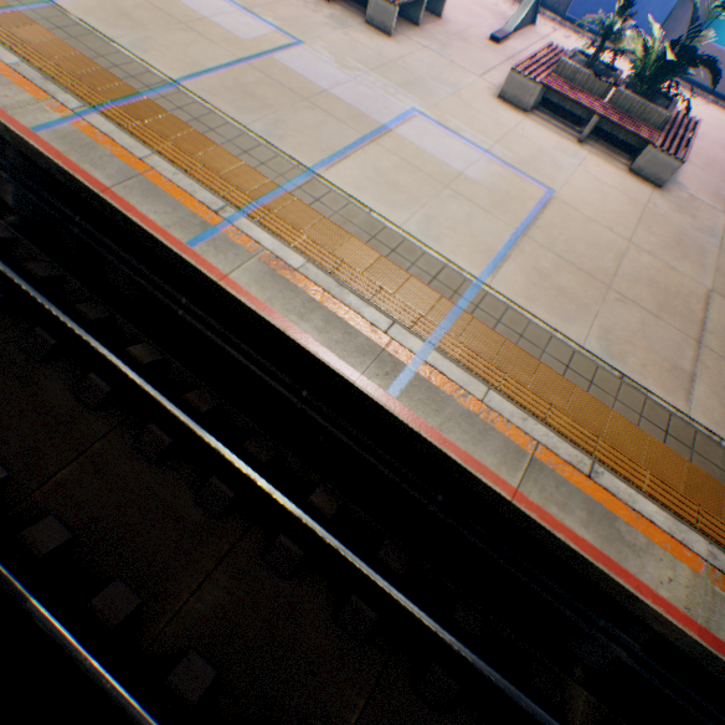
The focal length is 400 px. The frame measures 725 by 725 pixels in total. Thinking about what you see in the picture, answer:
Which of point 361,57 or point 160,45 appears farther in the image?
point 361,57

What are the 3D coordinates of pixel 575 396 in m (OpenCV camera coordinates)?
(2.61, 0.42, 4.92)

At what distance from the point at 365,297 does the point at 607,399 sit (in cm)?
329

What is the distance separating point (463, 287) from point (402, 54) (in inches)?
273

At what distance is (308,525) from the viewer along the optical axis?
426 cm

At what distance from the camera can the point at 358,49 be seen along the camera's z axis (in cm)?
873

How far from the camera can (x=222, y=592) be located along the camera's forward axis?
4.07 meters

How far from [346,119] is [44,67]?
4672mm

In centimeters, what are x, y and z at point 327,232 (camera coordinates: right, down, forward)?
(-49, -178, 547)

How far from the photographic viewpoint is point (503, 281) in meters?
5.73

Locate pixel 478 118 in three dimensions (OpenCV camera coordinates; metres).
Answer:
(2.36, -4.98, 8.25)

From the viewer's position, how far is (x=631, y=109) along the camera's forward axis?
8.36m

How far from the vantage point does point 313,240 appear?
17.5 feet

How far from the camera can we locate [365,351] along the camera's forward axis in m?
4.59

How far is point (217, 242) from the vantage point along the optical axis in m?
4.96

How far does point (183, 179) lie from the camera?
5.40 meters

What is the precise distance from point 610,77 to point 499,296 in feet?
23.0

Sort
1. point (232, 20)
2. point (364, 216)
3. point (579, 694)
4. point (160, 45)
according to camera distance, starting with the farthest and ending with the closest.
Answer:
1. point (232, 20)
2. point (160, 45)
3. point (364, 216)
4. point (579, 694)

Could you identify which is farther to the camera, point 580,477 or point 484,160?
point 484,160

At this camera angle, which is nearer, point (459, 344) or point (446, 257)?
point (459, 344)

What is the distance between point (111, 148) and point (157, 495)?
469cm

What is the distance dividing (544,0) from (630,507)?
51.5 feet

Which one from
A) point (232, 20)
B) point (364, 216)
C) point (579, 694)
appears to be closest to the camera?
point (579, 694)
